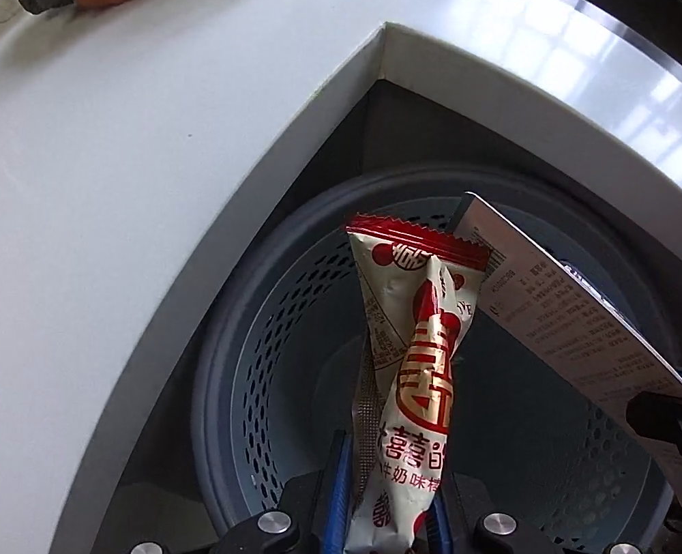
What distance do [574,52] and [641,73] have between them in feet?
0.14

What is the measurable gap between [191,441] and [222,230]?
9.7cm

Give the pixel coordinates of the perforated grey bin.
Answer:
(274, 374)

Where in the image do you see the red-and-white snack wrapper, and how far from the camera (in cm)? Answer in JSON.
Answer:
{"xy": [414, 400], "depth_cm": 10.0}

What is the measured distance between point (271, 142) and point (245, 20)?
0.08 metres

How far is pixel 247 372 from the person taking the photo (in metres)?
0.20

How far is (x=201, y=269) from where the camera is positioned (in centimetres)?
13.3

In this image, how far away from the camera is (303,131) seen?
14.9 centimetres

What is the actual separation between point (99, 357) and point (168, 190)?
5.7 cm

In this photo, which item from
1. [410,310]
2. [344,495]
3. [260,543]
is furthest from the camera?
[410,310]

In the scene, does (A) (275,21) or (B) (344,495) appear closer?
(B) (344,495)

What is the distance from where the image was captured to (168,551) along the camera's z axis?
0.06 metres

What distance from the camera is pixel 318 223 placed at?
0.20m

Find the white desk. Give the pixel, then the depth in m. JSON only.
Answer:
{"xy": [41, 209], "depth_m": 0.128}

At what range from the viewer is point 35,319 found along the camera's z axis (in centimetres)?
11.4

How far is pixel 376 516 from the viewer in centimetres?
8.8

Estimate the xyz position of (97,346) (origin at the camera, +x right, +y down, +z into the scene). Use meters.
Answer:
(-0.075, 0.018, 0.112)

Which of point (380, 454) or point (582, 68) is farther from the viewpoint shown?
point (582, 68)

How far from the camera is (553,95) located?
0.476 ft

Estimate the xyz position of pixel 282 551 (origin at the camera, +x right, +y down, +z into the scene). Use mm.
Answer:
(-13, 53, 69)
